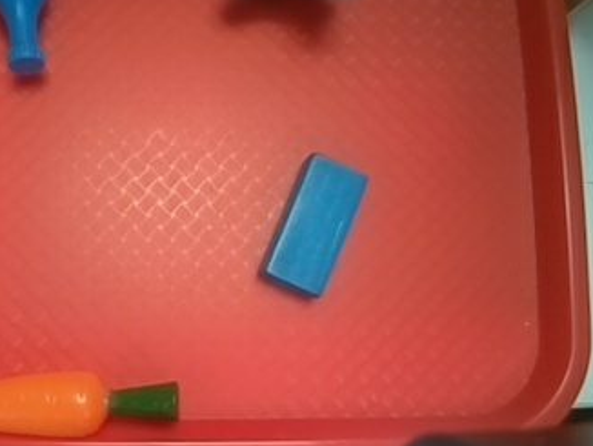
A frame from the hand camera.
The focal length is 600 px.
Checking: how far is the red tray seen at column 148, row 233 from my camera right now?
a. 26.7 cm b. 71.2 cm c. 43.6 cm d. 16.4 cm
a.
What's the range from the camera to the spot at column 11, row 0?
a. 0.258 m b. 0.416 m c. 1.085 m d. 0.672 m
a.
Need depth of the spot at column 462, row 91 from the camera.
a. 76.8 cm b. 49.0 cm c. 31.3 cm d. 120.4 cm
c.
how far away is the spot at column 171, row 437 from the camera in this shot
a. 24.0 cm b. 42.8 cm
a.
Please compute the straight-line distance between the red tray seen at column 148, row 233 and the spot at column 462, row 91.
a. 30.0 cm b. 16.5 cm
b.
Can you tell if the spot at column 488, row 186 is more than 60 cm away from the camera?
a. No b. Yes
a.
